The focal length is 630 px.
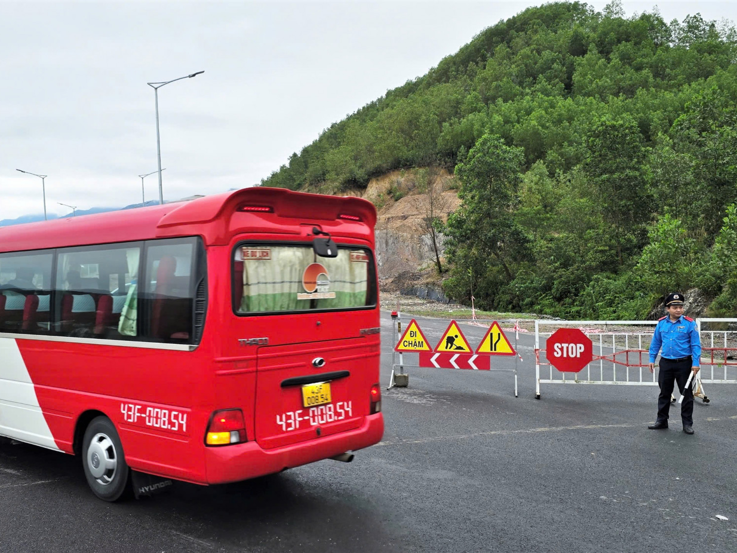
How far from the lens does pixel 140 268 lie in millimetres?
5283

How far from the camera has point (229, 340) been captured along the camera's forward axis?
475cm

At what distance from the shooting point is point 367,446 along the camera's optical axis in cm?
593

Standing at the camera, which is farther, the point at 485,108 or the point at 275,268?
the point at 485,108

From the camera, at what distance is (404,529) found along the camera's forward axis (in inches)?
194

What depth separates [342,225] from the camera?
5918 mm

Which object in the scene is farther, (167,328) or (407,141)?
(407,141)

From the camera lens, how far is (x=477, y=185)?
39.4 metres

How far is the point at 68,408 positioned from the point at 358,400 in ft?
9.10

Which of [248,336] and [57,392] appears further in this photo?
[57,392]

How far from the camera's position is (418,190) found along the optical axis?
66.6 meters

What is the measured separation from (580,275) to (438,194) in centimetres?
2727

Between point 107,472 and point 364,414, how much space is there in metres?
2.40

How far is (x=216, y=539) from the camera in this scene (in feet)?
15.4

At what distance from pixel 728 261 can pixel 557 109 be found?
178 ft

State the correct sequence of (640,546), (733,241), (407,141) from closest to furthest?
1. (640,546)
2. (733,241)
3. (407,141)

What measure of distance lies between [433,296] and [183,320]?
141ft

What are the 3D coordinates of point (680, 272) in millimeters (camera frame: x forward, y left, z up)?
(23672, -11362, 135)

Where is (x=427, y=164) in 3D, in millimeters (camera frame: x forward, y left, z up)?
(69207, -6395, 12247)

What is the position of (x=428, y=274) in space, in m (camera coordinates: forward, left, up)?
(52.39, -4.96, 0.18)

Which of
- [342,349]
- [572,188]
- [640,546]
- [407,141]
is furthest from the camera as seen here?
[407,141]

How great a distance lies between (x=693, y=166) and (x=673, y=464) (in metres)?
24.2

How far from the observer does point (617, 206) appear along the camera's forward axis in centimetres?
3440
